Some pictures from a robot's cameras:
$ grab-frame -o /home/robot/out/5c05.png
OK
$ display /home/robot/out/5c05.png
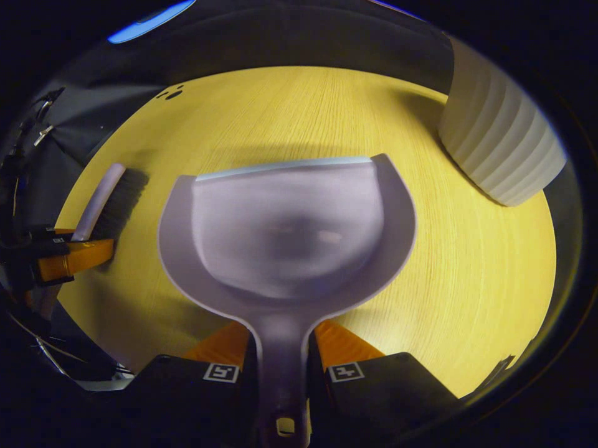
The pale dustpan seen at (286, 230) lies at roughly 16 cm from the camera.
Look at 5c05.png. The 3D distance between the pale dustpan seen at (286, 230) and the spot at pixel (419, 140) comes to 22 cm.
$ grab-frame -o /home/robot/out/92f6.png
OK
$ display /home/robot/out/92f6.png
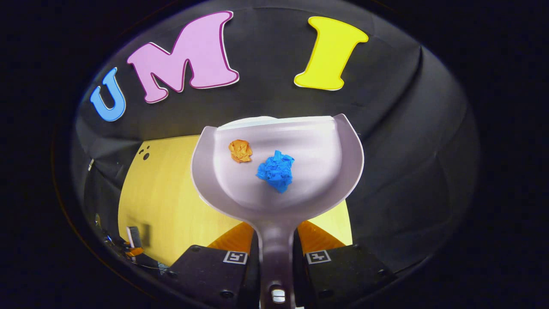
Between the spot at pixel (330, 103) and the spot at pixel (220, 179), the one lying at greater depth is the spot at pixel (330, 103).
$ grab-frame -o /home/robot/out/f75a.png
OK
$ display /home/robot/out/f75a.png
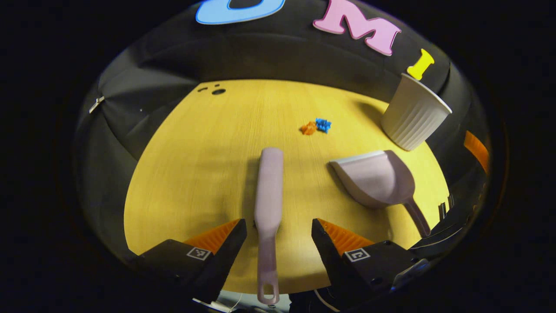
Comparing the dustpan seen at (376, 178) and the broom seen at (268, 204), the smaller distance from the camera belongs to the broom.
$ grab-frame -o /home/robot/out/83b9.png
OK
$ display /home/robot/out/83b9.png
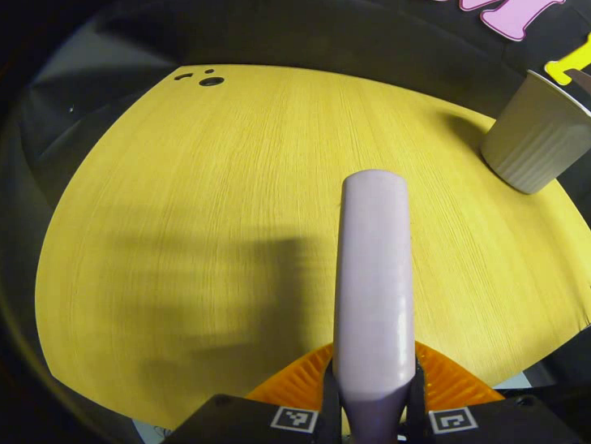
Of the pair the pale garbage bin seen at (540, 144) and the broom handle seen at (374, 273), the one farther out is the pale garbage bin.
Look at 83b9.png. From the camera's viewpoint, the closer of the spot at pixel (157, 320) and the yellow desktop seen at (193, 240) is the spot at pixel (157, 320).
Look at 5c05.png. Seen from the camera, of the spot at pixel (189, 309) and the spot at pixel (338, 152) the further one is the spot at pixel (338, 152).
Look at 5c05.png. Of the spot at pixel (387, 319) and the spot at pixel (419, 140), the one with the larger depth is the spot at pixel (419, 140).
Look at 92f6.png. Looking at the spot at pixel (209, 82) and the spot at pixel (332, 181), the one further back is the spot at pixel (209, 82).
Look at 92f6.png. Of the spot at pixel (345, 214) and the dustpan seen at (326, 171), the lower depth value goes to the dustpan seen at (326, 171).
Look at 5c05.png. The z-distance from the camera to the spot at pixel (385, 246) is 13 cm.
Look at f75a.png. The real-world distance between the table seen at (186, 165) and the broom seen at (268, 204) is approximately 20 cm.
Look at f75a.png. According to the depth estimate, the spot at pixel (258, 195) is 17 cm from the camera.
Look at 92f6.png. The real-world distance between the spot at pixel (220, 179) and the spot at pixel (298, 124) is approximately 12 cm.
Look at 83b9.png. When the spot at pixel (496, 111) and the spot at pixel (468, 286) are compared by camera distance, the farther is the spot at pixel (496, 111).
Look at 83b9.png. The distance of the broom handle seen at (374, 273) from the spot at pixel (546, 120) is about 39 cm.
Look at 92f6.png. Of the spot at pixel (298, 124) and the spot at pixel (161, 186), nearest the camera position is the spot at pixel (298, 124).
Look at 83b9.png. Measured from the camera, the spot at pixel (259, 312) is 20 cm away.
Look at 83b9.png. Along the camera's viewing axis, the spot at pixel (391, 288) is 10 cm out.
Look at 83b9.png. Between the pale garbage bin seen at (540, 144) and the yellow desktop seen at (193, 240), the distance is 48 cm.
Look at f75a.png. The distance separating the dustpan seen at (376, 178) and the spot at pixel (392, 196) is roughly 7 cm.
